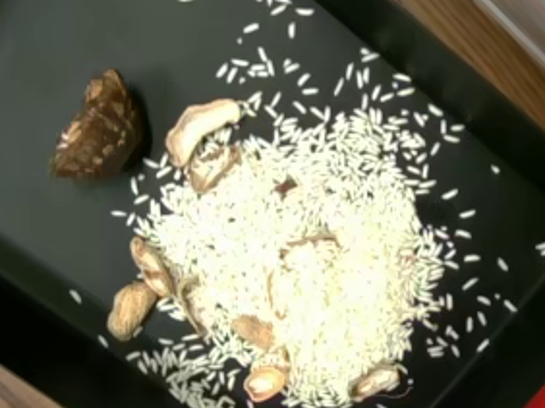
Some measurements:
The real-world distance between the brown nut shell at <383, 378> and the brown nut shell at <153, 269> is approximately 107 mm.
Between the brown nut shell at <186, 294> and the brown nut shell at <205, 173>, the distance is 51 mm.
